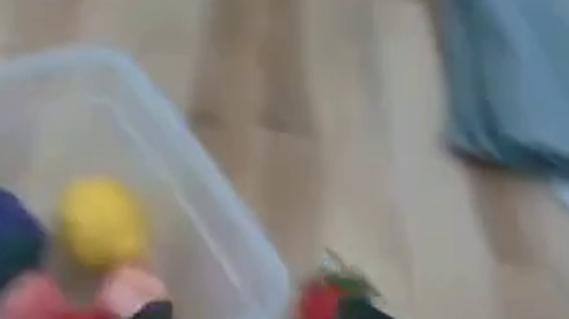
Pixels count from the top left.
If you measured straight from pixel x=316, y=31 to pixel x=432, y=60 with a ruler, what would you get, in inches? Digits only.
3.5
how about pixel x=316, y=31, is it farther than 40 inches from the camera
No
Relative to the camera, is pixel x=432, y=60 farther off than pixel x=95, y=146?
Yes
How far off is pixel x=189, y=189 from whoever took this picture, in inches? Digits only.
11.3
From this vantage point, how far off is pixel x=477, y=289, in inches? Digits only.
14.7
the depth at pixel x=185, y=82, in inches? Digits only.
17.7
